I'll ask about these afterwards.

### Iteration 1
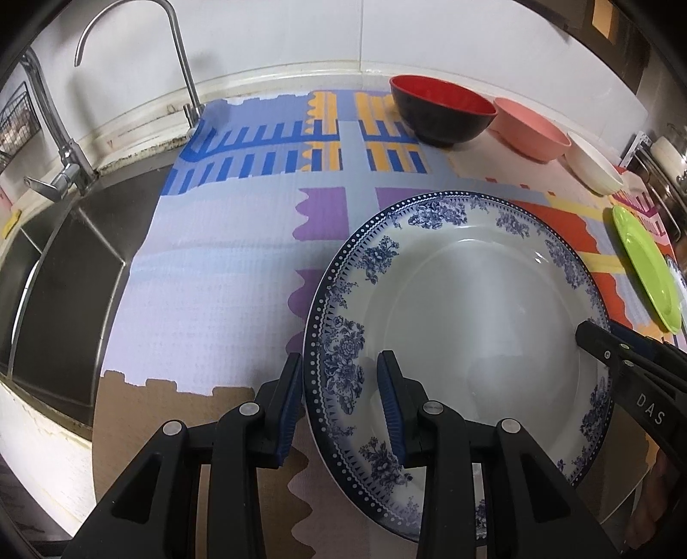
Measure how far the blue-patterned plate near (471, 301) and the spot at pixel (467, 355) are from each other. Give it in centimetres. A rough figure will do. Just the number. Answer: 3
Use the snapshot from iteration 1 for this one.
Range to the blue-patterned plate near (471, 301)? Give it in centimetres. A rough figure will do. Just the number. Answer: 14

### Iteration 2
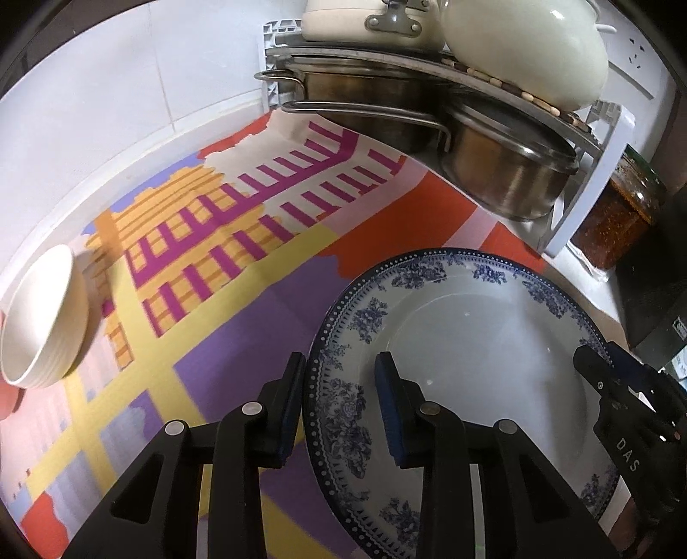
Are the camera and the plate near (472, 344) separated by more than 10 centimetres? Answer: Yes
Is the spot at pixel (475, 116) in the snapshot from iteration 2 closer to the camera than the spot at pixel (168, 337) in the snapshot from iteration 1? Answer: No
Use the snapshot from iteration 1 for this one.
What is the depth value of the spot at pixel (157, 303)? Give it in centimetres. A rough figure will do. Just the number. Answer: 15
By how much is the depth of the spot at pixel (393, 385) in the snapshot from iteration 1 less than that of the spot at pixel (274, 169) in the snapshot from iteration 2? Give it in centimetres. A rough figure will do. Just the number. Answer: 16
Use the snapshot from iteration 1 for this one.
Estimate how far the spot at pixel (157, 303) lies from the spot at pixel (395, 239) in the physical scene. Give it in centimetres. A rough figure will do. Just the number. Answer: 17
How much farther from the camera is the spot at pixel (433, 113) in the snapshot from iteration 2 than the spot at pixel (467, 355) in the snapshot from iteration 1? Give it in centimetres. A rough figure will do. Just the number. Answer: 9
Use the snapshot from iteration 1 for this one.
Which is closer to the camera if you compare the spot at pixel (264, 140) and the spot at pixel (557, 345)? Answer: spot at pixel (557, 345)
